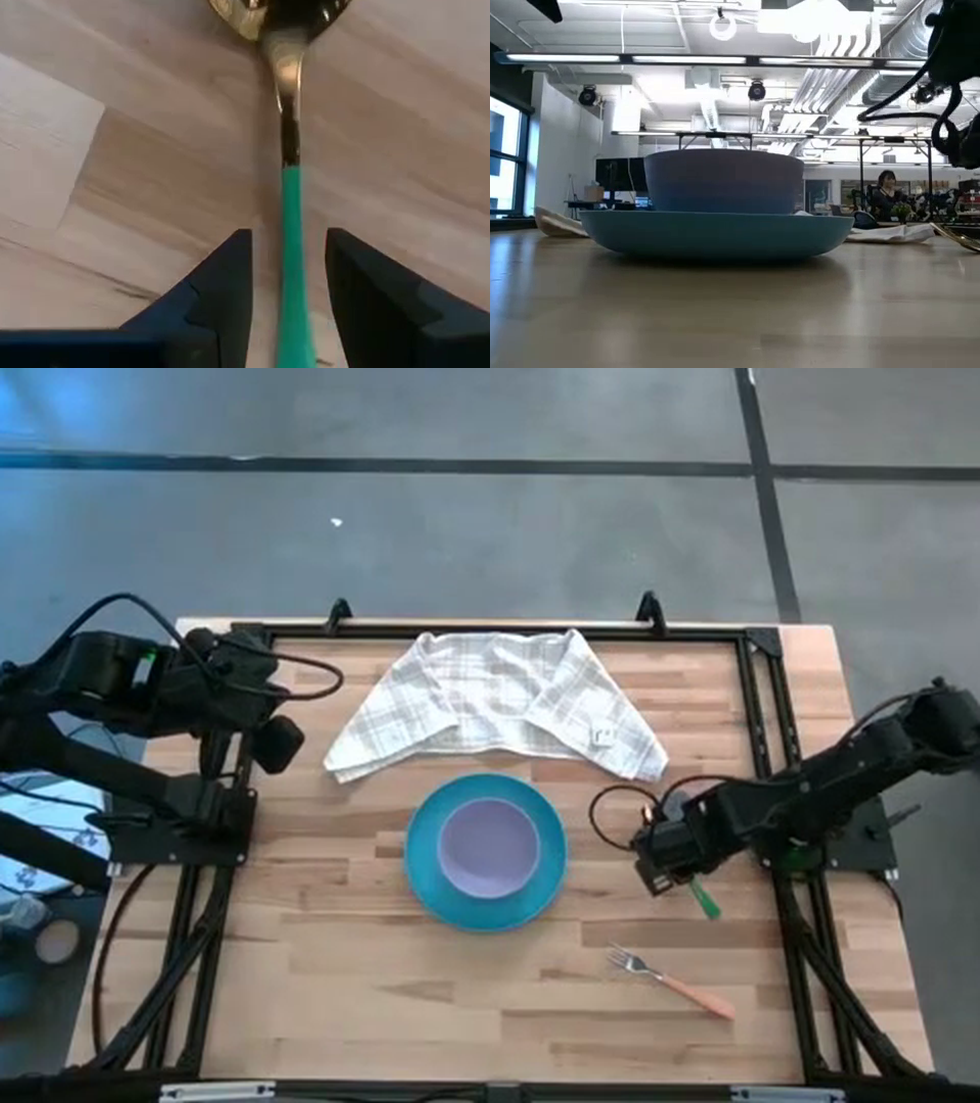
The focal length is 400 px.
Question: Compute the displacement from the fingertips to the spoon @ (283, 99) in the end-effector frame.
Answer: left by 0.3 cm, up by 3.7 cm, forward by 1.3 cm

